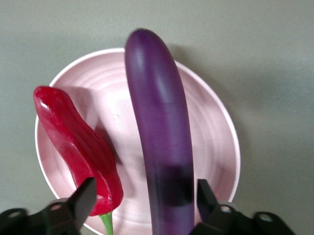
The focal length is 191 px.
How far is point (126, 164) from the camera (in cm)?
20.3
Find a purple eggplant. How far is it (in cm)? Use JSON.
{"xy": [159, 132], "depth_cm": 12.7}
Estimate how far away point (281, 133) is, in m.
0.164
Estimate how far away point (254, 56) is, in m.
0.154
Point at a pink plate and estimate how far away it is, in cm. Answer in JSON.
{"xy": [214, 132], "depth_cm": 16.2}
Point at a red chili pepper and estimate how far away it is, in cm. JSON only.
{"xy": [80, 147], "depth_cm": 16.5}
